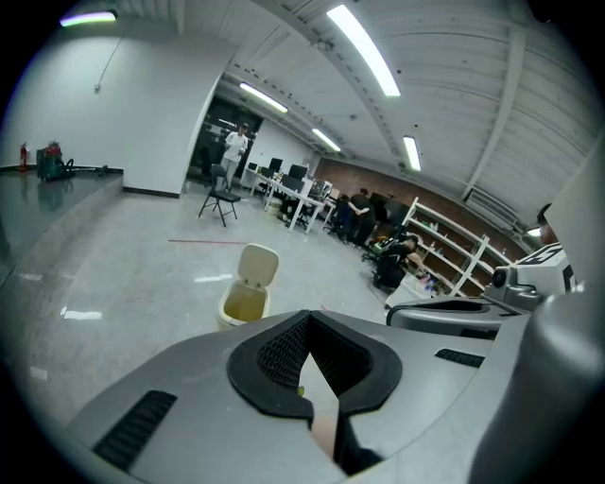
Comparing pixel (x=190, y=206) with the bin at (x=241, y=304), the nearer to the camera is the bin at (x=241, y=304).
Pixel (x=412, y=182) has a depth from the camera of 11.4 feet.
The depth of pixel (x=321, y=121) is 10.6 feet.
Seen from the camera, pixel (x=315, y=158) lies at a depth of 18.4 feet.
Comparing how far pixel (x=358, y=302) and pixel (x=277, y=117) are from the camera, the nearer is pixel (x=358, y=302).
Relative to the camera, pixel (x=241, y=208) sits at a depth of 9.2 feet.
